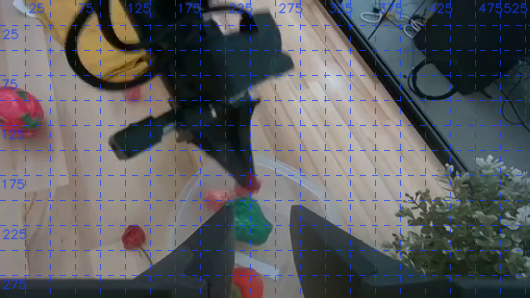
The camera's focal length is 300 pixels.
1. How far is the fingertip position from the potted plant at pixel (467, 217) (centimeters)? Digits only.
21.5
